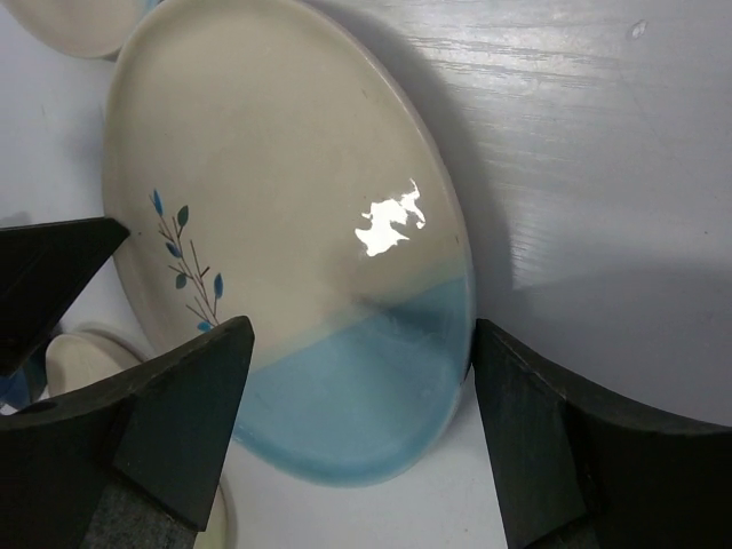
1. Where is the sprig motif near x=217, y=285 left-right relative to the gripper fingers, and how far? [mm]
68 mm left.
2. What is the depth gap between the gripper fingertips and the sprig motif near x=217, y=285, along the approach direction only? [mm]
47 mm more.
